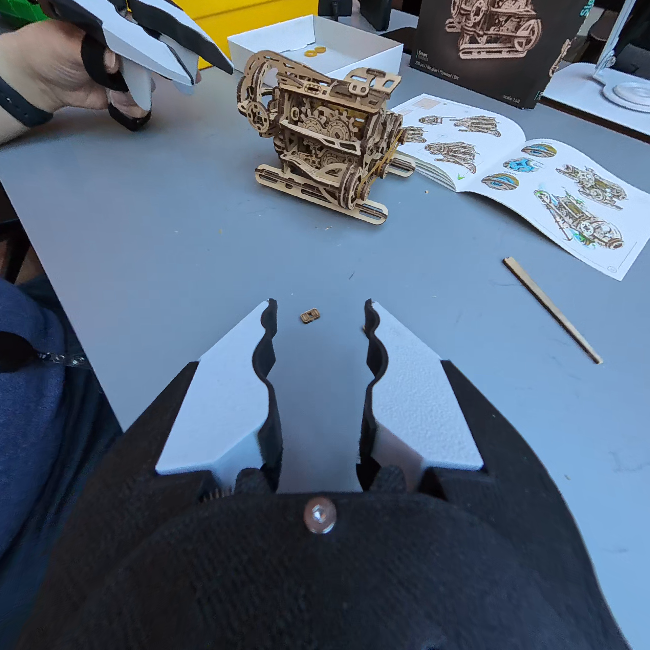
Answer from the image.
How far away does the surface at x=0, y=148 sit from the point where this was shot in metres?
0.295 m
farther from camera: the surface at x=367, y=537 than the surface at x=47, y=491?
no
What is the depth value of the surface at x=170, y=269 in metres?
0.215 m
